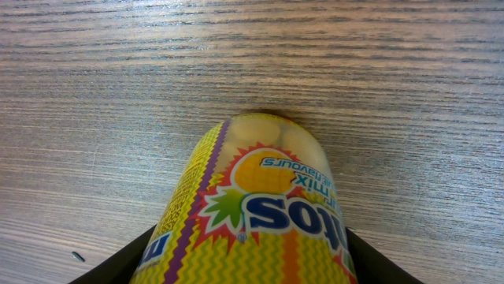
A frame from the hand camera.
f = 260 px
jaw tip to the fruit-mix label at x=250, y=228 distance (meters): 0.040
